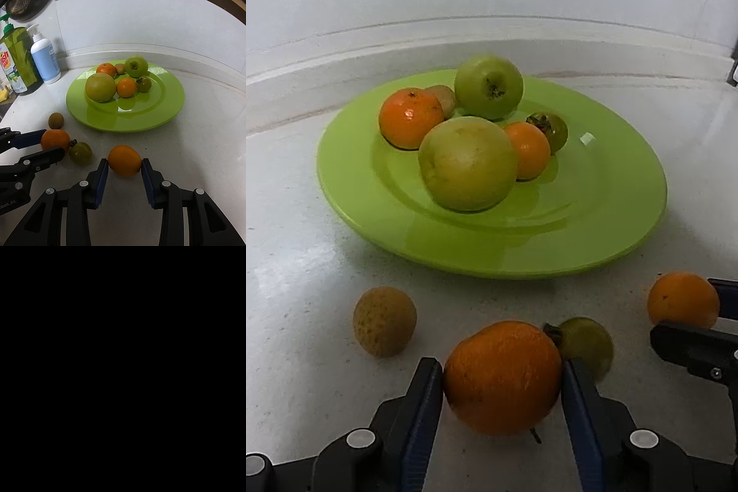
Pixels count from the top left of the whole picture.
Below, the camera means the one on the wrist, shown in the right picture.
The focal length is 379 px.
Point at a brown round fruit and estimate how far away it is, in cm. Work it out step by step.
Pixel: (385, 322)
Edges: (371, 355), (396, 288)
Span in the image = sqrt((396 - 371)^2 + (355 - 288)^2) = 72 px
Physical span ≈ 2.9 cm
Distance from the camera = focal length * physical span / span in the image = 379 * 2.9 / 72 = 15.3 cm
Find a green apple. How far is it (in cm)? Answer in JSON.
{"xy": [489, 87], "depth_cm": 24.1}
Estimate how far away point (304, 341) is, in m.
0.150
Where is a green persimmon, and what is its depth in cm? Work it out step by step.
Pixel: (587, 346)
Edges: (556, 324), (612, 361)
Span in the image = sqrt((612 - 556)^2 + (361 - 324)^2) = 67 px
Physical span ≈ 2.7 cm
Distance from the camera = focal length * physical span / span in the image = 379 * 2.7 / 67 = 15.3 cm
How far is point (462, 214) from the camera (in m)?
0.201
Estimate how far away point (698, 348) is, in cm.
13.2
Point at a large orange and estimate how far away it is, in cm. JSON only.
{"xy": [502, 377], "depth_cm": 10.7}
